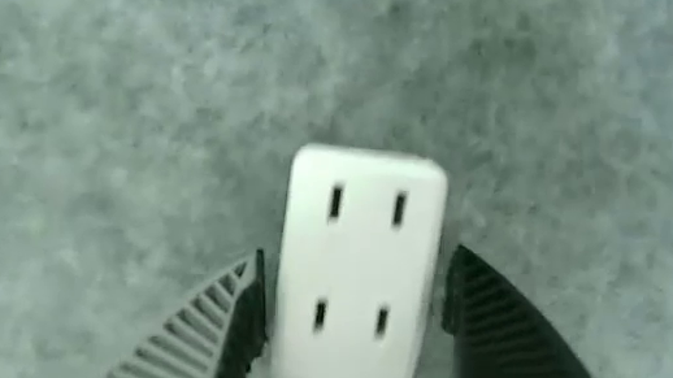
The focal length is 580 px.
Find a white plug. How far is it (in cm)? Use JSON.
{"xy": [364, 209], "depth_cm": 11.0}
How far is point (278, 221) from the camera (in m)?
0.127
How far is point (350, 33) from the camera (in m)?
0.125
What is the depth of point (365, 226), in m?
0.111
